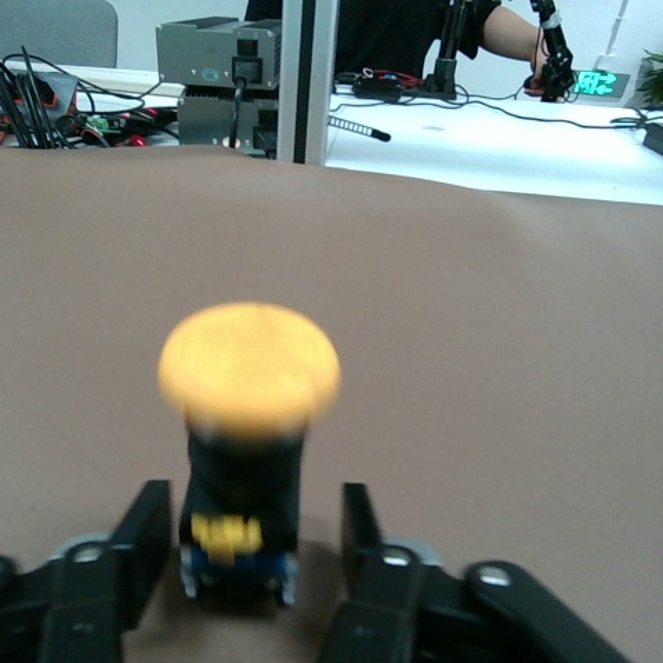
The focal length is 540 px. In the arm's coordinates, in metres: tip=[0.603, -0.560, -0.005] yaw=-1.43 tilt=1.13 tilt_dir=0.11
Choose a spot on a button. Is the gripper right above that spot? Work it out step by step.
Button: at (250, 366)
Where the gripper would land: (255, 539)
Gap right in the image ≈ -0.002 m
Gap up in the image ≈ -0.015 m, ignoring height (the point only appears above the landing spot because of the viewpoint)
Image right, in the arm's axes = (cos(yaw), sin(yaw)) = (cos(-1.43), sin(-1.43)) = (0.140, -0.990)
Image up, in the arm's axes = (-sin(yaw), cos(yaw)) = (0.990, 0.140)
Move = gap right × image right + gap up × image up = -0.002 × (0.140, -0.990) + (-0.015) × (0.990, 0.140) = (-0.015, 0.000) m
Target = tip + move = (0.603, -0.560) + (-0.015, 0.000) = (0.588, -0.560) m
Length of the move = √((-0.015)² + 0.000²) = 0.015 m
Lined up (within 0.02 m)? 0.015 < 0.02, so yes
